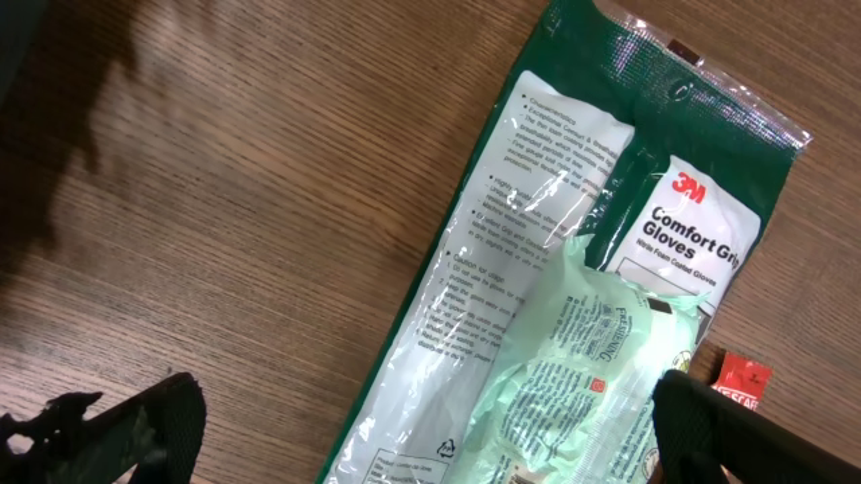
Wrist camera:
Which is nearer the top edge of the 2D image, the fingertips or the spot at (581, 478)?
The fingertips are closer to the top edge than the spot at (581, 478).
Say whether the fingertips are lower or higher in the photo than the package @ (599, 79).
In the photo, the fingertips appear lower than the package @ (599, 79).
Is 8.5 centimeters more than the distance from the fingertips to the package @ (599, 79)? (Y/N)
N
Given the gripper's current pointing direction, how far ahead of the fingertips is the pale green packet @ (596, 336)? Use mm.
I'd say 51 millimeters.
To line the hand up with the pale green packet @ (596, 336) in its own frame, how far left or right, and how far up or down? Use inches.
Go 2.3 inches to the right and 0.9 inches down.
